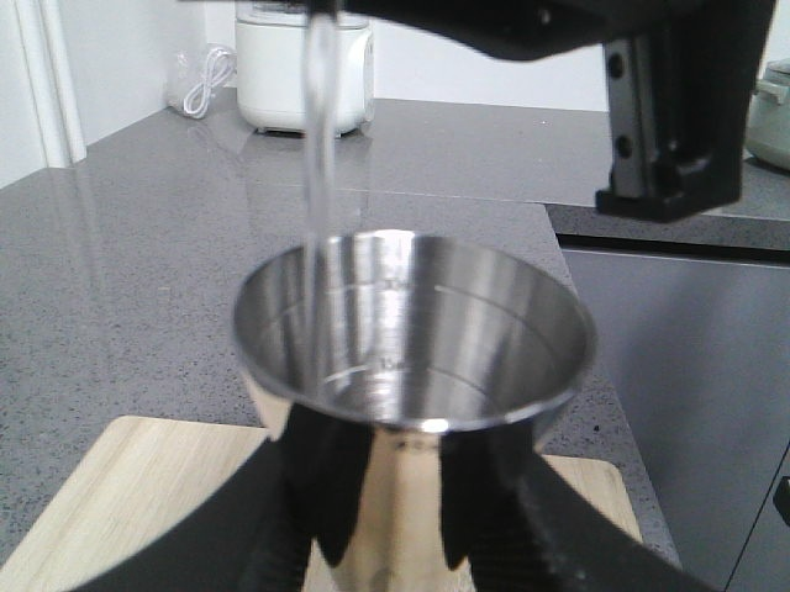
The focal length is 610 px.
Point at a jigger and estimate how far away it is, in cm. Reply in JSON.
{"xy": [457, 345], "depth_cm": 12.2}
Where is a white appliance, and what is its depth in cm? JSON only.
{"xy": [269, 27], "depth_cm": 81.8}
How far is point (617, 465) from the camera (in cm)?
34.5
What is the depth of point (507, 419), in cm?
6.9
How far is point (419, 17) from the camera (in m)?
0.112
